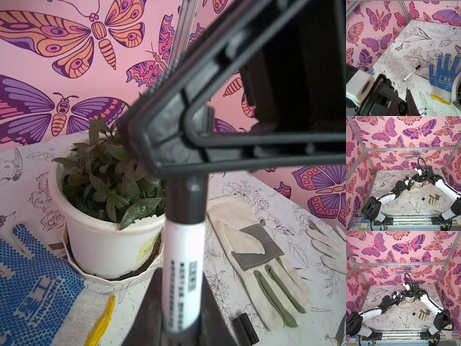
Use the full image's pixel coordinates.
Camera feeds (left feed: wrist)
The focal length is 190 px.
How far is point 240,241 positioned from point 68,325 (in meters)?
0.310

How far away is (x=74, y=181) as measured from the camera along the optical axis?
204 millimetres

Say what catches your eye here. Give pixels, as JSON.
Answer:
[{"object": "dark pen cap", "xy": [186, 197]}]

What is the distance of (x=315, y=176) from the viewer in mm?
557

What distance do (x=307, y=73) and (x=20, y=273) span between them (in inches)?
13.79

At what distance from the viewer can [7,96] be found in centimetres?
38.2

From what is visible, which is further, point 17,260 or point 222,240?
point 222,240

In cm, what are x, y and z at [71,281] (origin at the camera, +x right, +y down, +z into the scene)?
(-13.6, 13.5, 26.6)

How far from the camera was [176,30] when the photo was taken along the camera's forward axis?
62.7cm

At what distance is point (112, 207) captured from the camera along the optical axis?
7.75 inches

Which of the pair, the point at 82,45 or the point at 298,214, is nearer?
the point at 82,45

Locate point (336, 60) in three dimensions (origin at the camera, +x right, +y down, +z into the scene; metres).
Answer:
(0.046, -0.030, 0.053)

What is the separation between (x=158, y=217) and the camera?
0.704 feet

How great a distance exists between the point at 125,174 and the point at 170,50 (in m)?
0.616

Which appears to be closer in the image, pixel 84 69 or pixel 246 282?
pixel 246 282

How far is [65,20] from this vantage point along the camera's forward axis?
0.391m

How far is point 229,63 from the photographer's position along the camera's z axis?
0.155ft

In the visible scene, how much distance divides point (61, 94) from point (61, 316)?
418mm
